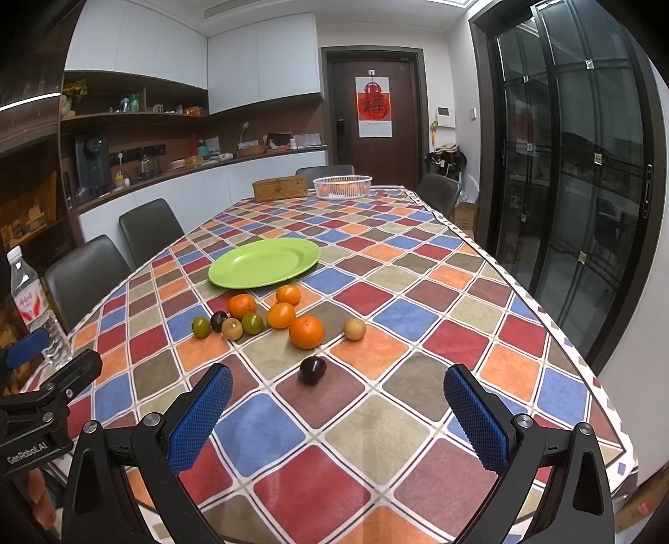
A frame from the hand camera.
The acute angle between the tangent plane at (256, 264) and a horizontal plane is 2 degrees.
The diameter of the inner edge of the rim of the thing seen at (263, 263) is 19.1 centimetres.
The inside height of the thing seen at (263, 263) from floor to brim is 1.5 centimetres.
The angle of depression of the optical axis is 27 degrees.
